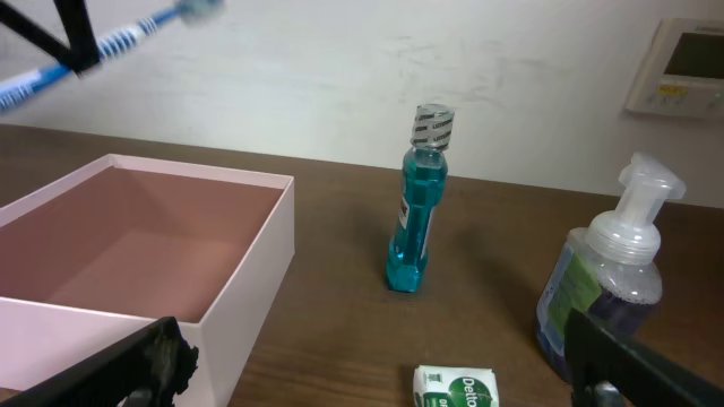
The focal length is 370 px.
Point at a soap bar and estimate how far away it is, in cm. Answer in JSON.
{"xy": [446, 386], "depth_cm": 24.1}
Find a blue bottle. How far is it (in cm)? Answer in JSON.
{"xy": [423, 163], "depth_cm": 29.9}
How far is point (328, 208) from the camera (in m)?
0.495
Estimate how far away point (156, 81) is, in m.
0.600
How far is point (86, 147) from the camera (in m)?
0.604
